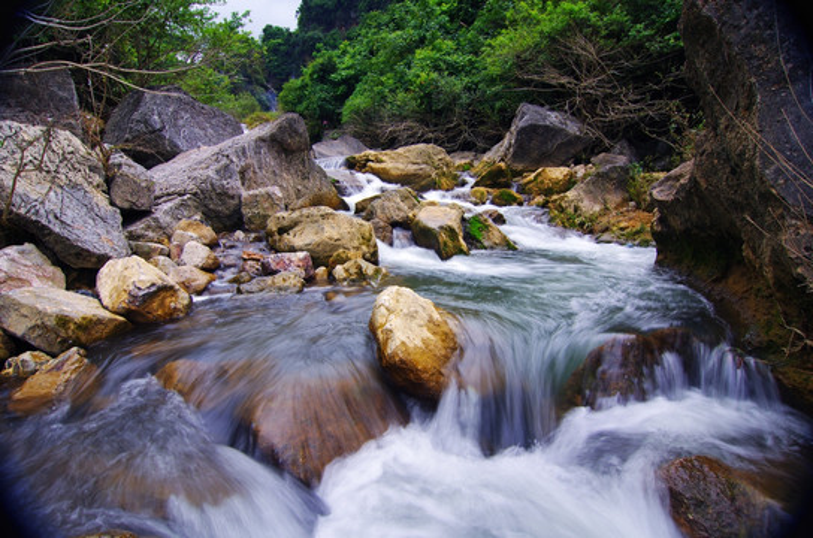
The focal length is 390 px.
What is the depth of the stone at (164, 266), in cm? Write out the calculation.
Endpoints: (152, 257), (173, 272)
Real size ~ 33.2 cm
Size in pixels = sqrt((173 - 152)**2 + (272 - 257)**2) = 26 px
Distance from the camera = focal length * real size / size in pixels = 390 * 33.2 / 26 = 498.0 cm
